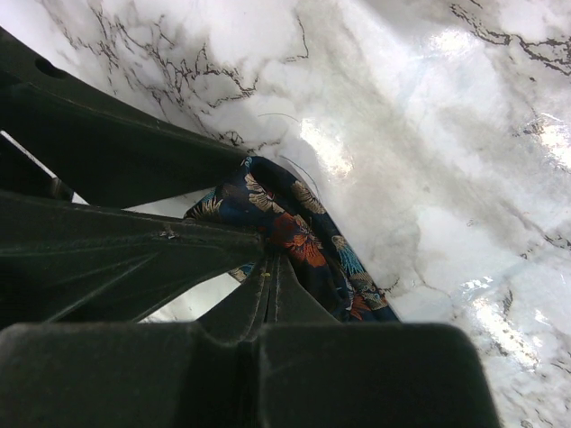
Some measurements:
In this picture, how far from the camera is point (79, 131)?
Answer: 12.3 centimeters
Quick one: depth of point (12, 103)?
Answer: 11.1 centimeters
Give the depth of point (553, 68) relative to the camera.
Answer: 10.6 centimeters
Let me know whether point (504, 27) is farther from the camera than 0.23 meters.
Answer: no
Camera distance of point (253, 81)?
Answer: 14.7 centimeters
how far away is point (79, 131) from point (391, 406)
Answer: 13.2 centimeters
